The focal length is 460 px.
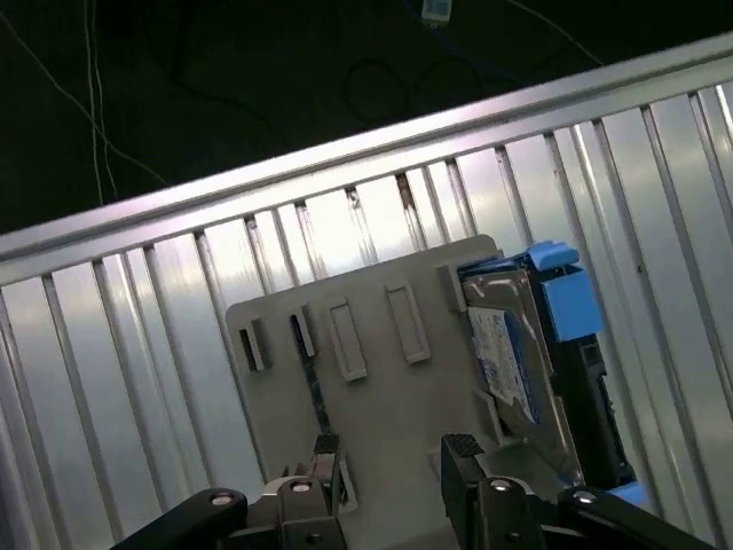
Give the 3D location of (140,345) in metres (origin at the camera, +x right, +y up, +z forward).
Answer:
(-0.167, -0.049, 0.337)

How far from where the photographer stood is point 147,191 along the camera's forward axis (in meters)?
1.17

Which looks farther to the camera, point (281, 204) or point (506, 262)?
point (281, 204)

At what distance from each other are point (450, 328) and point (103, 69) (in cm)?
125.8

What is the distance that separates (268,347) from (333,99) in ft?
3.22

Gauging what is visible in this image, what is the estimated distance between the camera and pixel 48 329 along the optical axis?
13.22 inches

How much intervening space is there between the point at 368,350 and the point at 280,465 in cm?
10.7

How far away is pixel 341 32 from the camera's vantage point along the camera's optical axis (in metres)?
1.17

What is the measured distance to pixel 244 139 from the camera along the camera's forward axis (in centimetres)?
116.6

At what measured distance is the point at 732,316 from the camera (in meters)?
0.35

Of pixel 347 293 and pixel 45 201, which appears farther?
pixel 45 201

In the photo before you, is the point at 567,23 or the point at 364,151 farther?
the point at 567,23

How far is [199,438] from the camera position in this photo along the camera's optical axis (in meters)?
0.34

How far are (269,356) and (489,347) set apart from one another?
0.16m

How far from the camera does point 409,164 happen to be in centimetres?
34.6

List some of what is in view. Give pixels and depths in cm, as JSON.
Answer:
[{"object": "disk", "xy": [510, 356], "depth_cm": 23.8}, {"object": "ribbed metal desk", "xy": [139, 345], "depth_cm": 33.7}, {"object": "grey fixture", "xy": [378, 379], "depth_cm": 33.2}]

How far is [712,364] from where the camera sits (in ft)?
1.13

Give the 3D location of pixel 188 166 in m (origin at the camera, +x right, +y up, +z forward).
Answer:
(-0.451, 0.292, 1.166)
